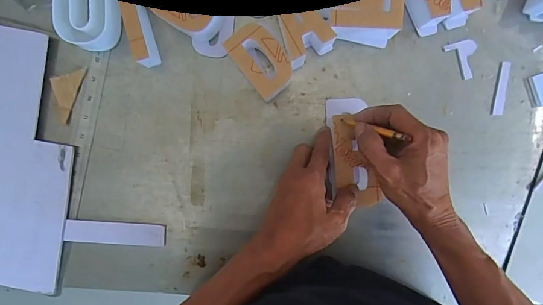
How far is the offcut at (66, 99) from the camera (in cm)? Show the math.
Edges: (66, 73), (66, 124)
Real span ≈ 6.5 cm
Span in the image = 124 - 73 = 51 px
Focal length ≈ 360 px
Depth = focal length · real span / span in the image = 360 · 6.5 / 51 = 45.9 cm
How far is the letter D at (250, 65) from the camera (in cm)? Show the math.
Edges: (238, 29), (284, 88)
Real span ≈ 9.1 cm
Span in the image = √((284 - 238)² + (88 - 29)²) = 75 px
Depth = focal length · real span / span in the image = 360 · 9.1 / 75 = 43.7 cm
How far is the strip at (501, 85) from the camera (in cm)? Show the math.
Edges: (506, 61), (496, 115)
Real span ≈ 6.9 cm
Span in the image = √((506 - 496)² + (115 - 61)²) = 55 px
Depth = focal length · real span / span in the image = 360 · 6.9 / 55 = 45.2 cm
